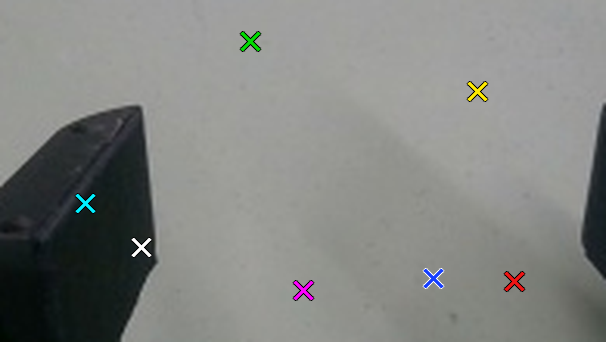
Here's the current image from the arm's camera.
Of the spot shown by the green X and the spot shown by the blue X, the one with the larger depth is the spot shown by the green X.
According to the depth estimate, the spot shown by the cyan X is 7.7 cm from the camera.
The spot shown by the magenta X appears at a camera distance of 13.4 cm.
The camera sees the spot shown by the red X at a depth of 11.9 cm.
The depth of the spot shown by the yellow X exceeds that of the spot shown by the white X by 4.2 cm.
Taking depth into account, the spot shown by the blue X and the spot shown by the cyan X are 7.0 cm apart.
